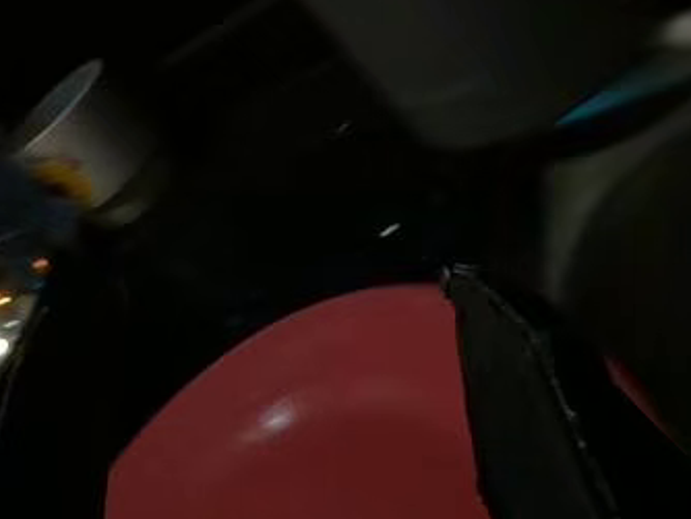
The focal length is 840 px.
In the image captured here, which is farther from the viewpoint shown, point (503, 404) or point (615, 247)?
point (615, 247)

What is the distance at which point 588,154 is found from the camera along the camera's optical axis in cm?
34.0

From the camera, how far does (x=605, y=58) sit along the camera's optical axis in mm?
341

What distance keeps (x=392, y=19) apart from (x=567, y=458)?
24.9 cm

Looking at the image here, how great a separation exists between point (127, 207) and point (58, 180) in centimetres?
5.0

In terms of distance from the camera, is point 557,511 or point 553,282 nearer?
point 557,511

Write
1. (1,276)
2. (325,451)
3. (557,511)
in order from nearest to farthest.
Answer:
(557,511) → (325,451) → (1,276)

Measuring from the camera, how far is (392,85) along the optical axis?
332 mm

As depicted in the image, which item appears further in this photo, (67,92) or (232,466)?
(67,92)

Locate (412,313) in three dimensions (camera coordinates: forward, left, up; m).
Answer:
(0.265, -0.019, -0.016)

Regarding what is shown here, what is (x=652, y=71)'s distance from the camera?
0.343m

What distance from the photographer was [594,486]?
0.075 meters

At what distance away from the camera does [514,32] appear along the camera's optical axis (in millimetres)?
318

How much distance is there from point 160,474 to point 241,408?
0.037m

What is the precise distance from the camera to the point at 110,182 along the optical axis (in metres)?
0.511

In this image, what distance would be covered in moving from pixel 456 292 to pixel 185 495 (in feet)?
0.682

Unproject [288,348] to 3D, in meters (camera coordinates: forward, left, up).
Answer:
(0.288, 0.020, -0.030)

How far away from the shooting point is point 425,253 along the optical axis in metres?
0.325

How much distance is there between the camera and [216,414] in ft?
0.969

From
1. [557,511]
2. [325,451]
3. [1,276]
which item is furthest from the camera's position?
[1,276]

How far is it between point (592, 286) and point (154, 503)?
0.170 metres

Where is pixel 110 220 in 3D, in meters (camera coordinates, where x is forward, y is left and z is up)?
(0.503, 0.146, 0.024)
